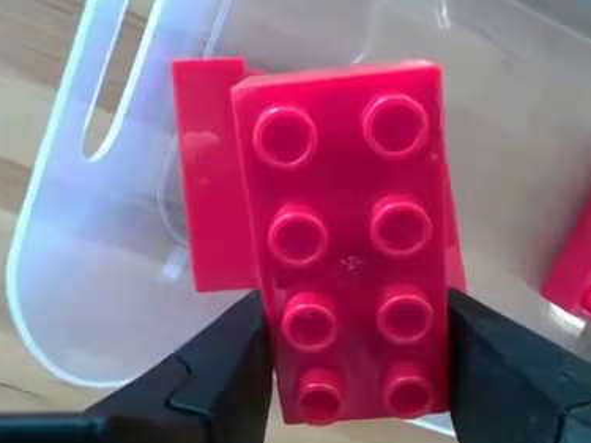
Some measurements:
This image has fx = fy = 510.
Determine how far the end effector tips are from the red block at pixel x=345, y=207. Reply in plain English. The distance separating the red block at pixel x=345, y=207 from the fingertips is 3.4 cm.
